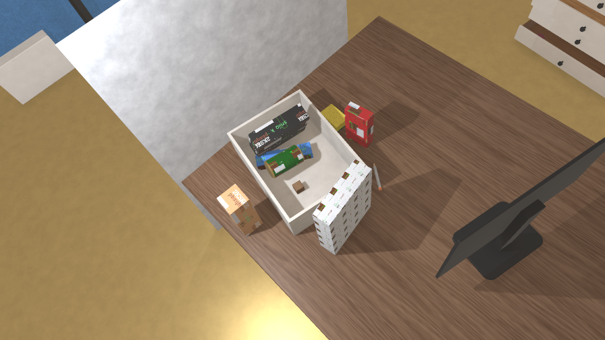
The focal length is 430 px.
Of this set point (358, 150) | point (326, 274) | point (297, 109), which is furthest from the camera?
point (358, 150)

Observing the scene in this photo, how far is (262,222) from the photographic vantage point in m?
1.405

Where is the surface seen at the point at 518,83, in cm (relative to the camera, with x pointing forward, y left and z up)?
(257.8, -130.3, 52.4)

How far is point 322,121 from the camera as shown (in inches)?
56.83

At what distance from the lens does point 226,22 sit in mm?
1483

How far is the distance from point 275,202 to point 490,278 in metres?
0.665

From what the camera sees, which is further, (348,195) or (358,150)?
(358,150)

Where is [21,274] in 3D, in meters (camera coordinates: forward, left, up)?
(2.394, 1.574, -0.589)

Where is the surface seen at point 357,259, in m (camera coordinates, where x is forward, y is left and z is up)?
(1.315, -0.170, -0.276)

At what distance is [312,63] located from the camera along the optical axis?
6.597ft

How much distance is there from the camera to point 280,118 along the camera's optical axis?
138.3 cm

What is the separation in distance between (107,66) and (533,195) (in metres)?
1.191

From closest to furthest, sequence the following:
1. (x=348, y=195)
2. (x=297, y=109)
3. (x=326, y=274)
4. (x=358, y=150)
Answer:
(x=348, y=195) → (x=326, y=274) → (x=297, y=109) → (x=358, y=150)

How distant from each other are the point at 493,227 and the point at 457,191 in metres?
0.388

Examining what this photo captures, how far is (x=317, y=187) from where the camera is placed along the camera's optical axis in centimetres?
144.4

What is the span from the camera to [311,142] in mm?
1529

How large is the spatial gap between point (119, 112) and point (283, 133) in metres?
0.542

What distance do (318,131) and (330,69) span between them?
0.963 feet

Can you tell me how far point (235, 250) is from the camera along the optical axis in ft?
7.559

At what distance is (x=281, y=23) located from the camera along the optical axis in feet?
5.529

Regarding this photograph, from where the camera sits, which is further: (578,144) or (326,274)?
(578,144)

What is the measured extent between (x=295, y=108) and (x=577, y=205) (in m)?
0.924
